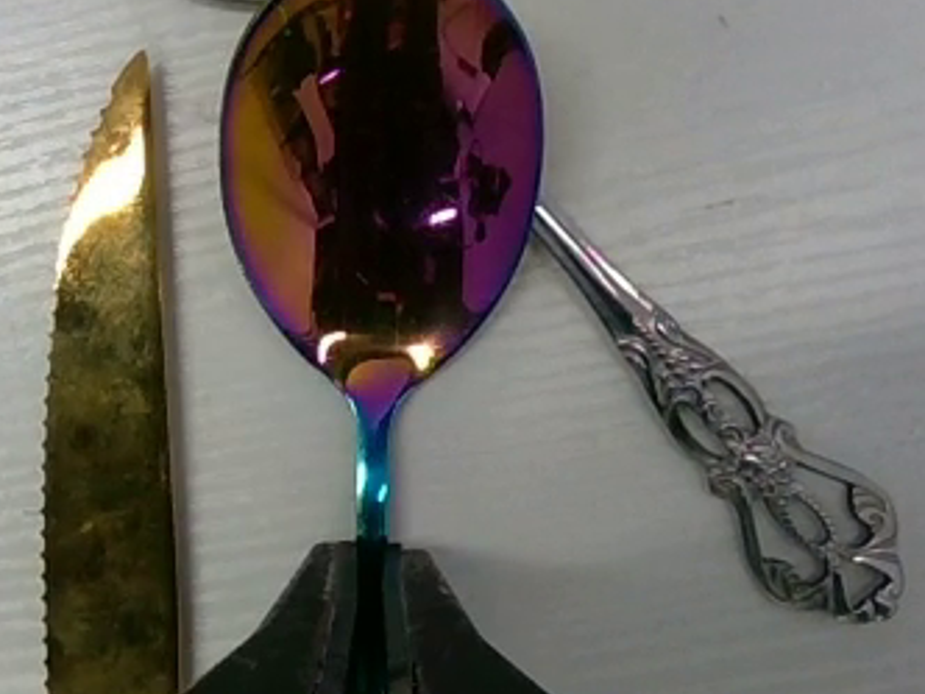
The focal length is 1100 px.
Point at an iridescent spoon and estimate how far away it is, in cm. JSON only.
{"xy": [383, 96], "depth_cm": 12.6}
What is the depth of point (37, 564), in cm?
15.1
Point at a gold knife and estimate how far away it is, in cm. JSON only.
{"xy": [110, 491], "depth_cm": 14.7}
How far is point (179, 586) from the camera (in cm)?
15.0
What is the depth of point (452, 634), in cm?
10.8
